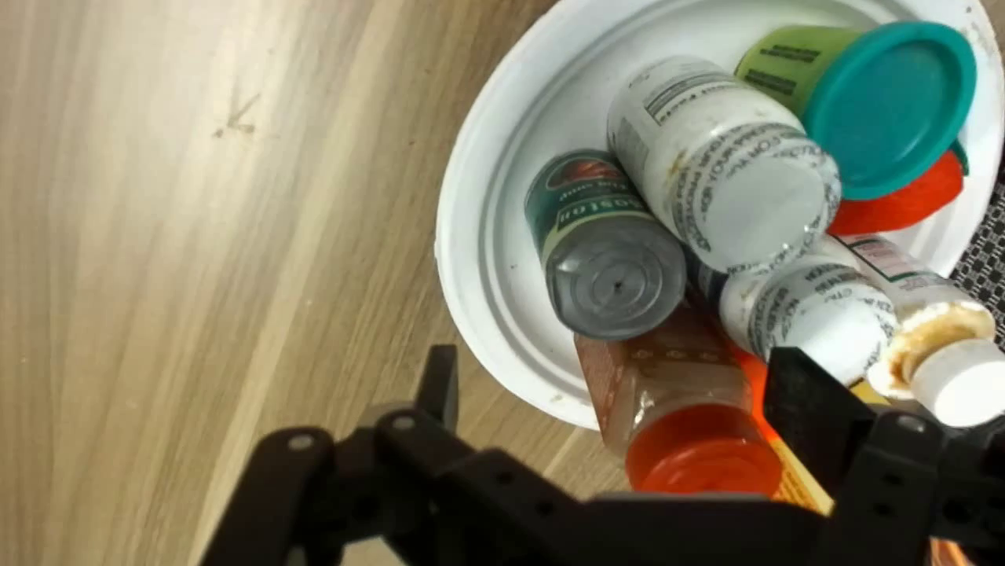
### What does the grey lid @ [616, 276] measure across? Use millimetres. A rough figure will do.
42

### How far into the scene is the small white-topped bottle @ [824, 314], counting from the camera? Use millimetres. A rough figure will do.
167

